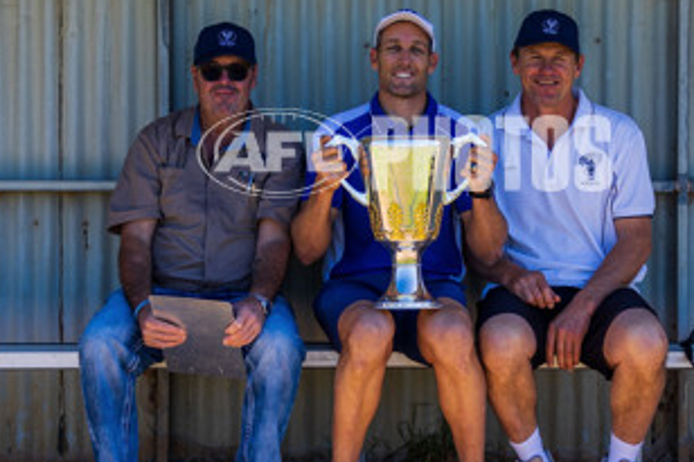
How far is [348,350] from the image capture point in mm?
4978

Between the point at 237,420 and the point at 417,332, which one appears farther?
the point at 237,420

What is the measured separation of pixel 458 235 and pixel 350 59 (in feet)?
2.98

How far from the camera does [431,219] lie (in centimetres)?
496

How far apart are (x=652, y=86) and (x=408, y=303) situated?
5.24ft

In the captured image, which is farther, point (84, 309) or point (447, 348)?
point (84, 309)

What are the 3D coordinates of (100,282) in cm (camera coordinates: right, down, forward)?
(-99, 21, 593)

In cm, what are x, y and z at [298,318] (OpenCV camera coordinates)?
(-19, 35, 589)

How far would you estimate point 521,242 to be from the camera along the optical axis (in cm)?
541

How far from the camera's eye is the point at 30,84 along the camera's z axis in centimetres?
588

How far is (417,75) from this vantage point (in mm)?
5276

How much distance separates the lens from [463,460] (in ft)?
16.5

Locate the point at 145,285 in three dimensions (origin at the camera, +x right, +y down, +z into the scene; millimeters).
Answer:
(-720, 192, 5271)

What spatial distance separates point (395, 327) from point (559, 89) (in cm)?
107

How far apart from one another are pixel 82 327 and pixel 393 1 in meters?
1.81

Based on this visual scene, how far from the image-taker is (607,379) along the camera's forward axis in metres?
5.51

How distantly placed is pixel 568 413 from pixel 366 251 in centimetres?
118

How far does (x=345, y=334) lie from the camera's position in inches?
198

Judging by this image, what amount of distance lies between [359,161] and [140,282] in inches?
36.4

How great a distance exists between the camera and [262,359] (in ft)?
16.5

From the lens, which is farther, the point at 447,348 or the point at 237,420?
the point at 237,420
